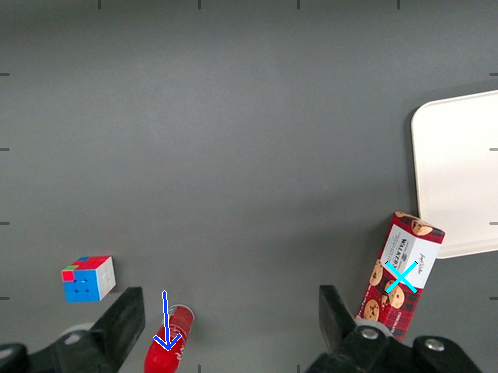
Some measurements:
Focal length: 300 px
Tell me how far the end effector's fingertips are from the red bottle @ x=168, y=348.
0.312 meters

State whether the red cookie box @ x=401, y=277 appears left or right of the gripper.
right

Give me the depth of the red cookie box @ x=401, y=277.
0.452 meters

